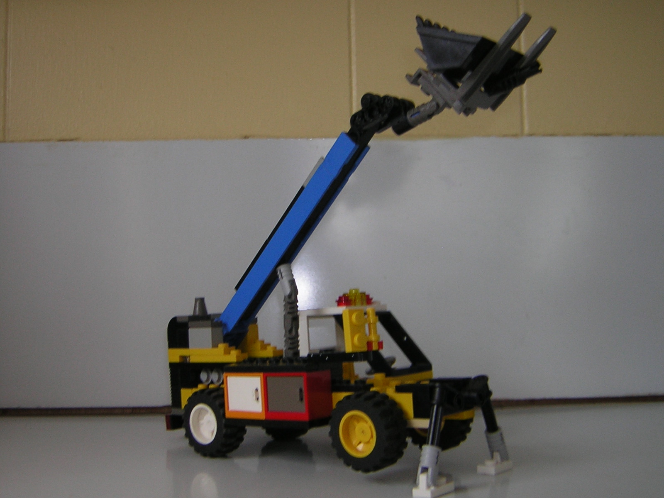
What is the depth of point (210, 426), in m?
0.372
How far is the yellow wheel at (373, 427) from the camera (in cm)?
32.4
